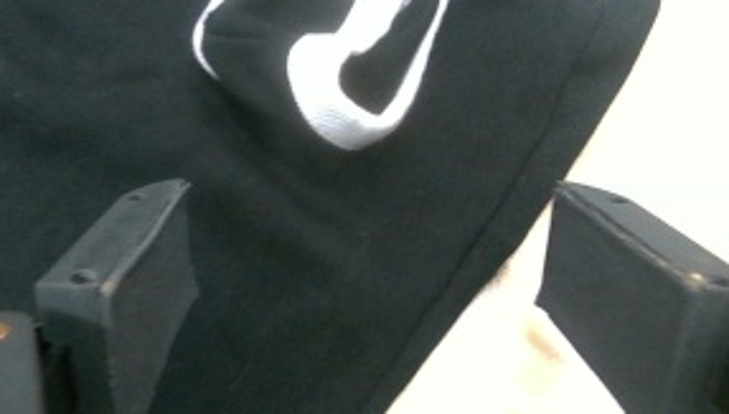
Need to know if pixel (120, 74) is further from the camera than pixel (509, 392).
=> yep
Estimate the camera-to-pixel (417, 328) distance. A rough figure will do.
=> It's about 12 cm away.
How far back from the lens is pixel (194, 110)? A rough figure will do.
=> It's about 14 cm away.
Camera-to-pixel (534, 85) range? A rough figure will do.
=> It's 14 cm away.
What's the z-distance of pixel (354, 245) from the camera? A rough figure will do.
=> I'd say 13 cm.
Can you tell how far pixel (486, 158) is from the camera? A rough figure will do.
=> The camera is 14 cm from pixel (486, 158).
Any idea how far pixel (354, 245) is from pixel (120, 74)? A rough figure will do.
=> 8 cm or so.
